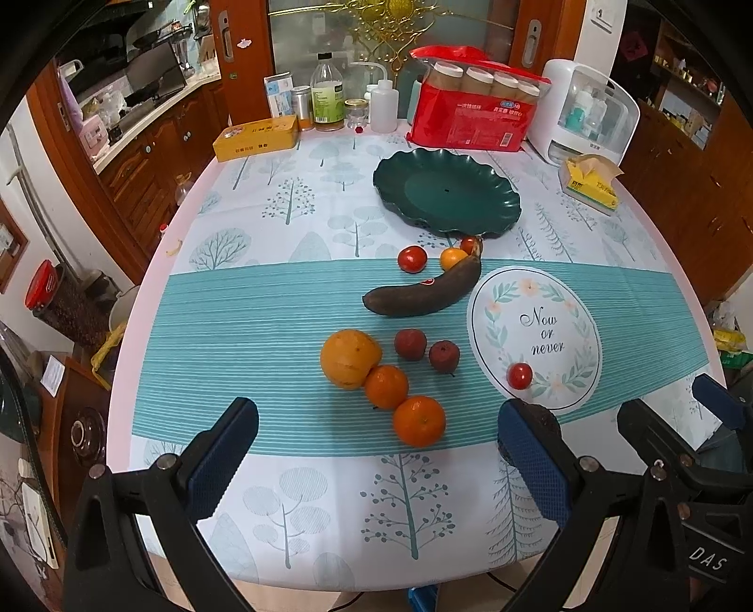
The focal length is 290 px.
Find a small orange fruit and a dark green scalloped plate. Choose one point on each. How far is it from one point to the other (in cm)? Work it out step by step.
Small orange fruit: pixel (385, 385), depth ≈ 24.1 cm
Dark green scalloped plate: pixel (443, 189), depth ≈ 42.9 cm
Offset across the image ≈ 28.5 cm
Depth offset = 42.9 - 24.1 = 18.8 cm
Straight-line distance = sqrt(offset across the image^2 + depth offset^2) = sqrt(28.5^2 + 18.8^2) = 34.1 cm
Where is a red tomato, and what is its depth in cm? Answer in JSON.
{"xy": [412, 260], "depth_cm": 32.7}
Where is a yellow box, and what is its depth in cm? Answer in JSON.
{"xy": [268, 134], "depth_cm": 47.7}
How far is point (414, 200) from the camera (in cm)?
41.2
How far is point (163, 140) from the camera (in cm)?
103.3
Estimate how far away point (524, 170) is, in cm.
50.9
